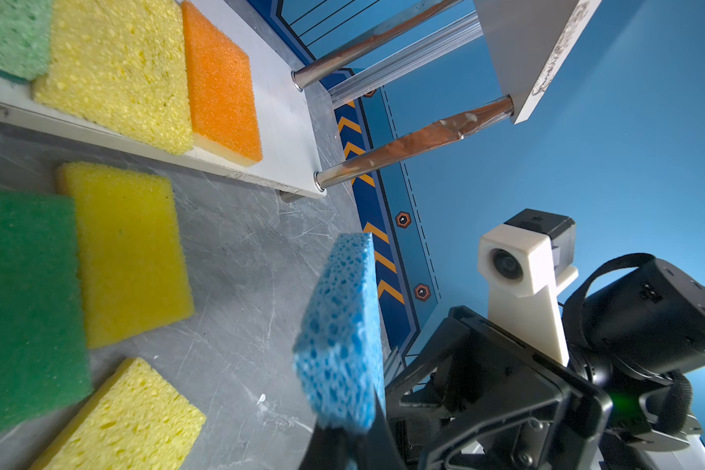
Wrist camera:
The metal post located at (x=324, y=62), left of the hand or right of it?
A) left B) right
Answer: A)
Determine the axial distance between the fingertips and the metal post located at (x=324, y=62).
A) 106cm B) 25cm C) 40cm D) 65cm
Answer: C)
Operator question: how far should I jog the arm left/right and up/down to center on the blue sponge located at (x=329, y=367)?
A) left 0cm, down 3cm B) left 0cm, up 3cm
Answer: B)
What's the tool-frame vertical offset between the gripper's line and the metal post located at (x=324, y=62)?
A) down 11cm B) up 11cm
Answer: B)
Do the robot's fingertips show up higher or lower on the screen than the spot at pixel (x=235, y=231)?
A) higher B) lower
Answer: B)
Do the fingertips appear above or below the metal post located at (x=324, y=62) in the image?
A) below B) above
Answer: A)
